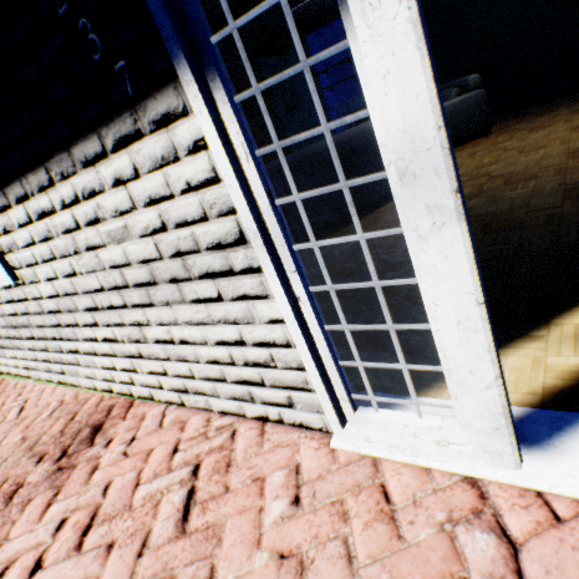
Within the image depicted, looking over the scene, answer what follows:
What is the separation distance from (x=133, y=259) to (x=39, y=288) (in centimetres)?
124

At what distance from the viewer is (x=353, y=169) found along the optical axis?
4.57m

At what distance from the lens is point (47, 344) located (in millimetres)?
3244

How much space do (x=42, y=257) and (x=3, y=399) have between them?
227cm

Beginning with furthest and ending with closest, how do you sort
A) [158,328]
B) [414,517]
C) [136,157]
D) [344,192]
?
[344,192]
[158,328]
[136,157]
[414,517]

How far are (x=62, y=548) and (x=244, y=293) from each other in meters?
1.46

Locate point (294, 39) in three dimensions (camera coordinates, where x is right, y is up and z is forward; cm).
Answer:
(15, 634, 991)

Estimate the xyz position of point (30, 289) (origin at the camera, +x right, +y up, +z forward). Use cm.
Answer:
(-178, 0, 285)

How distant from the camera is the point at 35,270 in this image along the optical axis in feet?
8.65

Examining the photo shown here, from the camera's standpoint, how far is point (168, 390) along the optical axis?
2475mm

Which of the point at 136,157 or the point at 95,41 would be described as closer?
the point at 95,41

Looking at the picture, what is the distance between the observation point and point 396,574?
1258 mm

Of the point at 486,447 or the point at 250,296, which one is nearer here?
the point at 486,447

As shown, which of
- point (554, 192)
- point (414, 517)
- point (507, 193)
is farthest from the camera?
point (507, 193)

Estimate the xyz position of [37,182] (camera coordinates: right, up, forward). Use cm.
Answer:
(-125, 54, 205)

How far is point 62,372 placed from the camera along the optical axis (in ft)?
11.2

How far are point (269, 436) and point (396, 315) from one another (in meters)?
1.04

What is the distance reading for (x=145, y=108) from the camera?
1400 mm

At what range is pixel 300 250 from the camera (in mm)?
4512

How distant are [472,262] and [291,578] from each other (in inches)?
47.2

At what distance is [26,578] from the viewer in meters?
1.82

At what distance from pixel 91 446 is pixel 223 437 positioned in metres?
0.99
